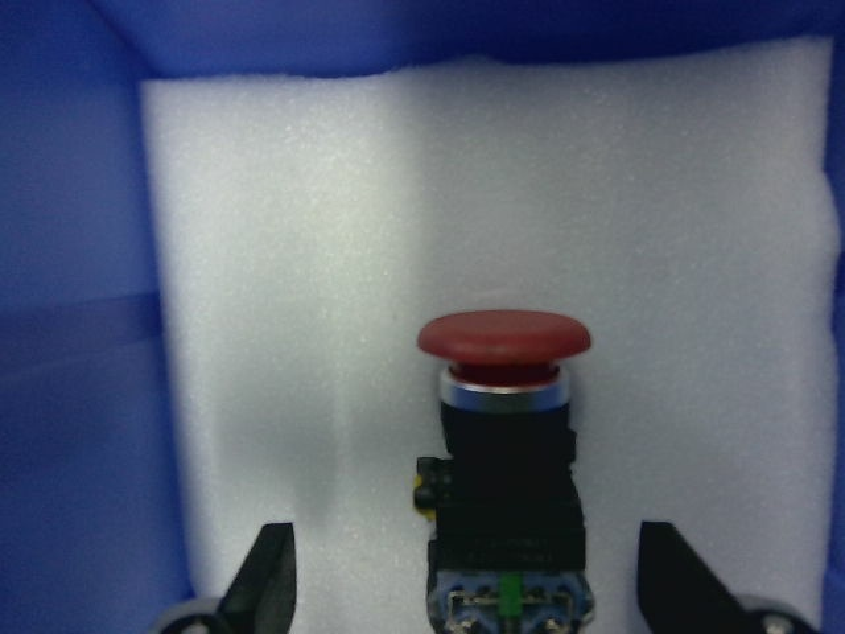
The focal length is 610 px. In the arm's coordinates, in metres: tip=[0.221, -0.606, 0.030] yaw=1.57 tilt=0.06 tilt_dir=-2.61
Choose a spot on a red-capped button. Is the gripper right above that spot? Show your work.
Red-capped button: pixel (505, 436)
Going straight down, the gripper lands at: (473, 539)
Gap right in the image ≈ 0.006 m
Gap up in the image ≈ 0.034 m
Image right, in the arm's axes = (cos(yaw), sin(yaw)) = (cos(1.57), sin(1.57)) = (0.001, 1.000)
Image up, in the arm's axes = (-sin(yaw), cos(yaw)) = (-1.000, 0.001)
Move = gap right * image right + gap up * image up = 0.006 * (0.001, 1.000) + 0.034 * (-1.000, 0.001) = (-0.034, 0.006) m
Goal = tip + move = (0.221, -0.606) + (-0.034, 0.006) = (0.187, -0.600) m
Length of the move = sqrt((-0.034)^2 + 0.006^2) = 0.035 m
Lined up (within 0.02 m)? 0.035 >= 0.02, so no
